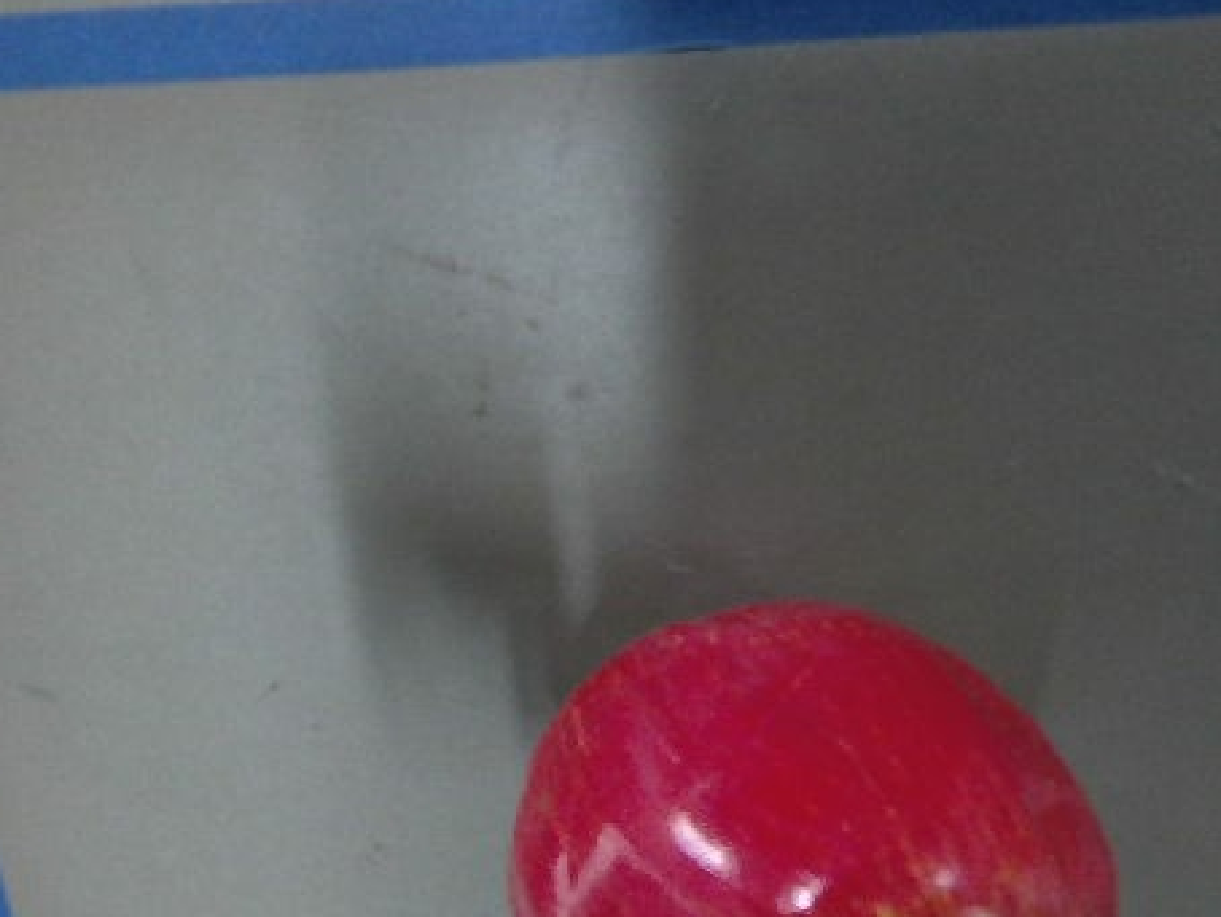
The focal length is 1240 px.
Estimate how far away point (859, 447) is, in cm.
19.0
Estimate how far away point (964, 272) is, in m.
0.182
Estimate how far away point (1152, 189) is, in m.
0.179
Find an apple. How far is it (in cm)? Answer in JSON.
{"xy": [813, 872], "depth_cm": 14.1}
